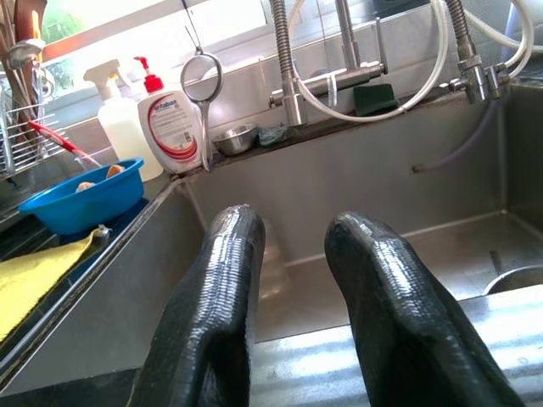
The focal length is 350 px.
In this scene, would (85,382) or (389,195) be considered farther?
(389,195)

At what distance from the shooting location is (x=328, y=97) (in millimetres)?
492

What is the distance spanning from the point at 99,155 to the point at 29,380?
44.2 cm

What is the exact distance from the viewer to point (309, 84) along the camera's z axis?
0.515 m

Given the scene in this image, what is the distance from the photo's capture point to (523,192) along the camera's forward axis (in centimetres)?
50.2

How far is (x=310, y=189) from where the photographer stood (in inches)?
22.41

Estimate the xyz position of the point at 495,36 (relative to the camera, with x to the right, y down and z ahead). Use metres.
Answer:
(0.291, -0.217, 0.448)

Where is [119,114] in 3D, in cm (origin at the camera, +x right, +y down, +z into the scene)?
(-25.1, -14.1, 55.1)

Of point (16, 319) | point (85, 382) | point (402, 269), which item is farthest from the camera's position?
point (16, 319)

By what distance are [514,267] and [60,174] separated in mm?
750

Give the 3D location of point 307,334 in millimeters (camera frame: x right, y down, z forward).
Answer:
(14, 57, 147)

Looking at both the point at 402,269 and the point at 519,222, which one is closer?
the point at 402,269

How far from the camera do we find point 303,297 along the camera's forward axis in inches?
21.49

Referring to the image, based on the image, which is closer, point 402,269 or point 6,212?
point 402,269

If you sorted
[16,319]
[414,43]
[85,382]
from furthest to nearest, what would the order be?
[414,43] > [16,319] > [85,382]

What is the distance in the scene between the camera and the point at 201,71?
1.806 ft

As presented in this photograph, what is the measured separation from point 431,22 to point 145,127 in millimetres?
467

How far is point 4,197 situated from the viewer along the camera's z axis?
51.8 cm

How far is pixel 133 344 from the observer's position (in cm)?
33.4

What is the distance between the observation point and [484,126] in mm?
519

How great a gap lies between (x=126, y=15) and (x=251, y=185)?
13.48 inches

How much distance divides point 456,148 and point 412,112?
3.73 inches

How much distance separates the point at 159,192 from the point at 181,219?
5.3cm
